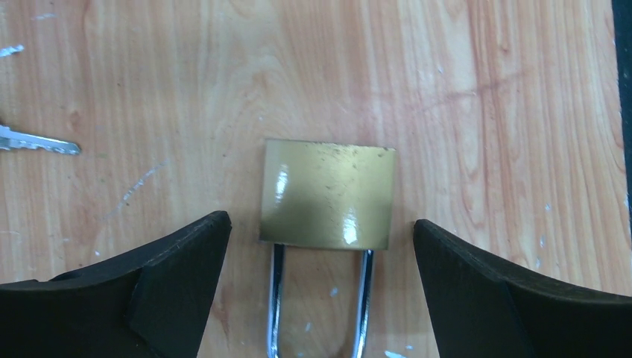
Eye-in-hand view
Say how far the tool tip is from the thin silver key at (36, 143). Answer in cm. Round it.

14 centimetres

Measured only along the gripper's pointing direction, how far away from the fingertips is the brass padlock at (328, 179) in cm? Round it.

1 centimetre

